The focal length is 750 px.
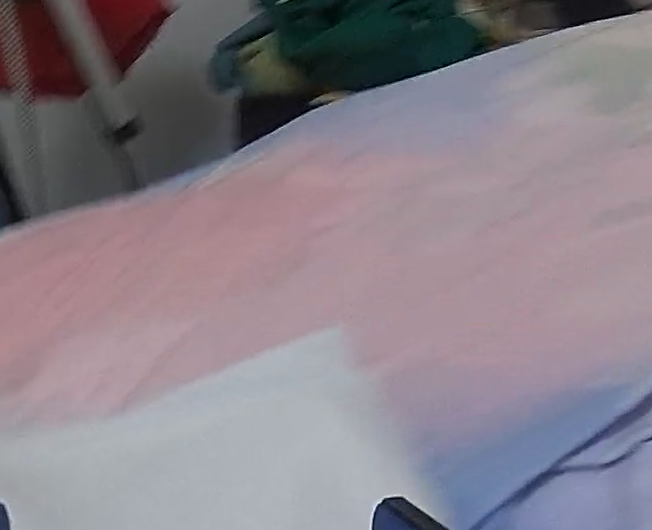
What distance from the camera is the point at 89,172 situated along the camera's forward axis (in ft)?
5.78

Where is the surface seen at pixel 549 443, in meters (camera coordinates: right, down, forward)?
(0.095, 0.071, 0.297)

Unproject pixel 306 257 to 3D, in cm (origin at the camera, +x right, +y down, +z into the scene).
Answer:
(-1.2, -0.5, 49.0)

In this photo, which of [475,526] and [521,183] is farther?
[521,183]

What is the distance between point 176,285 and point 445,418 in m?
0.25

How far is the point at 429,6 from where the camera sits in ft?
4.51

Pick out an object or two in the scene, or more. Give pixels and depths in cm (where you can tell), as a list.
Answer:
- white folded cloth (180, 485)
- bed (631, 275): 39.4 cm

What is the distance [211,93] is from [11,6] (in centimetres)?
60.8

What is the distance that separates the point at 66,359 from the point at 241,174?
8.83 inches

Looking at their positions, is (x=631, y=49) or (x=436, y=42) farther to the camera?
(x=436, y=42)

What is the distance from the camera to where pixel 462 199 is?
500 millimetres

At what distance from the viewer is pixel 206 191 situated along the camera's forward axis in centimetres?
61.5

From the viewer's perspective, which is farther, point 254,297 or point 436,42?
point 436,42

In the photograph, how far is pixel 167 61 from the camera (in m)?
1.76

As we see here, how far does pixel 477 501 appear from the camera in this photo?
11.01 inches

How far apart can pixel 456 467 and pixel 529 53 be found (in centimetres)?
48.4

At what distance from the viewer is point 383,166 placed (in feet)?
1.84

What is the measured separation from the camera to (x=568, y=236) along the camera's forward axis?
43.6cm
